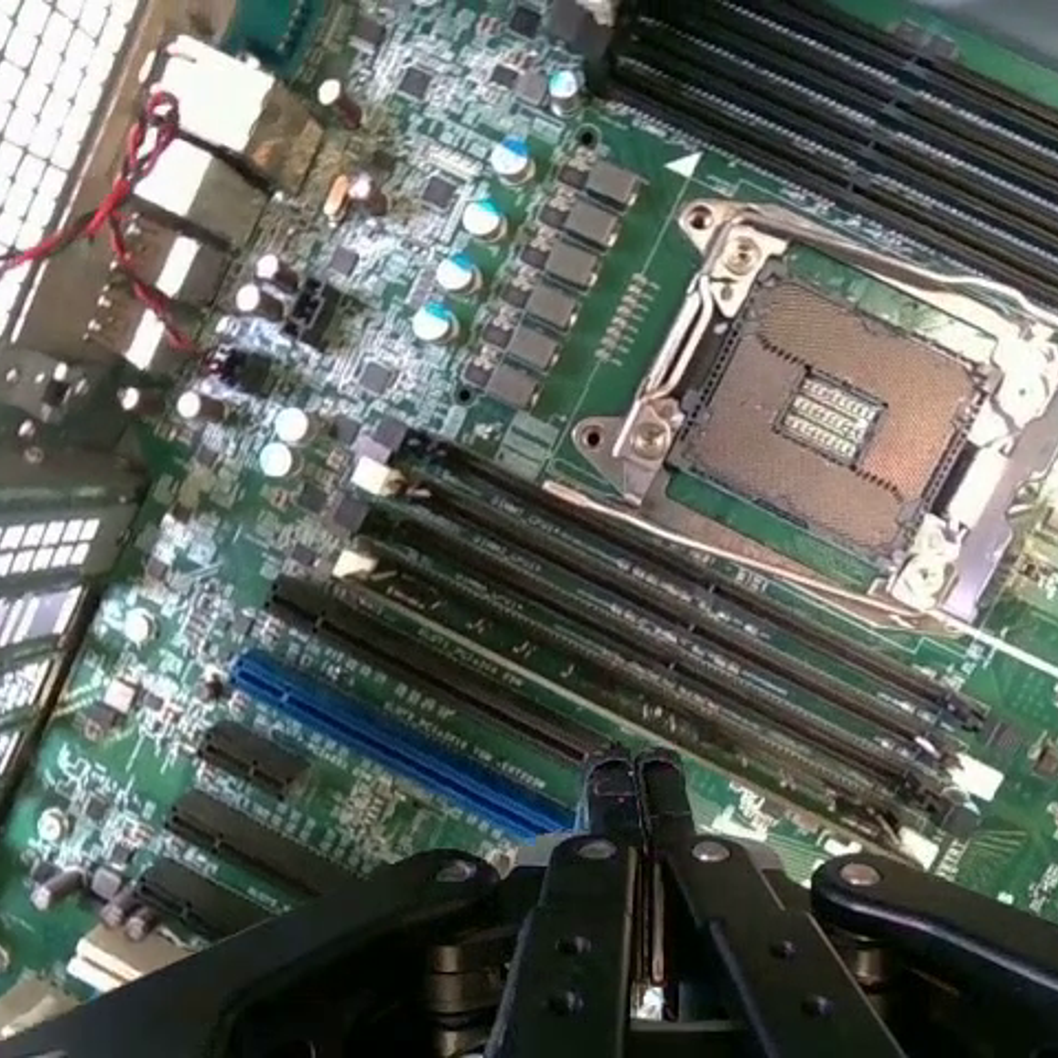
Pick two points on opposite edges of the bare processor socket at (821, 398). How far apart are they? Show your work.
Physical size ≈ 8.6 cm
Endpoints: (663, 341), (1036, 477)
Size in pixels = √((1036 − 663)² + (477 − 341)²) = 397 px
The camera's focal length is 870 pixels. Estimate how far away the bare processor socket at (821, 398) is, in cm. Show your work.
Distance from the camera = focal length × physical size ÷ size in pixels = 870 × 8.6 ÷ 397 = 18.8 cm
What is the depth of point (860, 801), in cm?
19.6
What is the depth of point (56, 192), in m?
0.17
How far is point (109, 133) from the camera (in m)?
0.18
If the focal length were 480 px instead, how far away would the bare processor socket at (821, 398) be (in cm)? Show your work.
Distance from the camera = focal length × physical size ÷ size in pixels = 480 × 8.6 ÷ 397 = 10.4 cm
